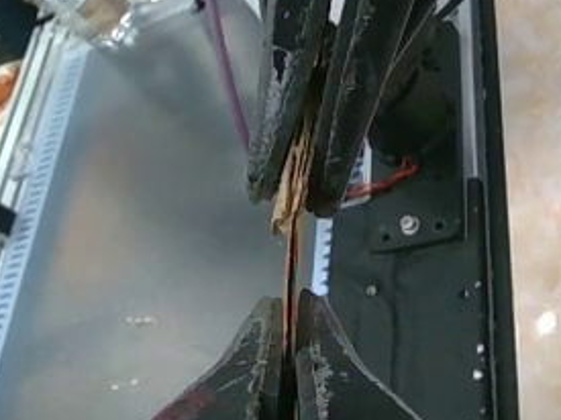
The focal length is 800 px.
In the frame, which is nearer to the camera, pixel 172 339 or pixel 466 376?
pixel 466 376

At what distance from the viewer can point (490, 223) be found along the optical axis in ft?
1.754

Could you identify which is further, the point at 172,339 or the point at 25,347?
the point at 25,347

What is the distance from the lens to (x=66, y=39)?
0.991m

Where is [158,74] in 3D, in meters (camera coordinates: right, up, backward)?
(-0.128, 0.142, -0.844)

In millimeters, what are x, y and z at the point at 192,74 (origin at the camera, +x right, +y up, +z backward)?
(-88, 136, -808)

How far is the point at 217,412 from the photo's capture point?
9.1cm

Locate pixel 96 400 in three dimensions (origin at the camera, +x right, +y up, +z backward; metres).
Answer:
(-0.149, -0.155, -0.656)

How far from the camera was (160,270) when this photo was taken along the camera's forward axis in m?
0.692

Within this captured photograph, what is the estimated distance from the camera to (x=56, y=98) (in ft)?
3.043

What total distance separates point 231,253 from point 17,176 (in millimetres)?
354

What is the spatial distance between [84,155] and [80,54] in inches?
6.63

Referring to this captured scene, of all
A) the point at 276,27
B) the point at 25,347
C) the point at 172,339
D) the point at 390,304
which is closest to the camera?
the point at 276,27

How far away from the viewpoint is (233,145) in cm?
71.5

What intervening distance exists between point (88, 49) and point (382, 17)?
882 mm

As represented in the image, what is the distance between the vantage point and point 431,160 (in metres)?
0.575

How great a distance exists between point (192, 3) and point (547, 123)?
46.0 cm

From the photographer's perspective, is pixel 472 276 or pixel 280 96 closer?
pixel 280 96

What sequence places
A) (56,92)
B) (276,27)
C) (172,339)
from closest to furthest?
1. (276,27)
2. (172,339)
3. (56,92)

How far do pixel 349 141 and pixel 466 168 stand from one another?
45.5cm

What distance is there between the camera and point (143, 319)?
2.207ft

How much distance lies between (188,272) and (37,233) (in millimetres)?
229

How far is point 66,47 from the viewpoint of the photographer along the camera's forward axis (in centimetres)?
97.8
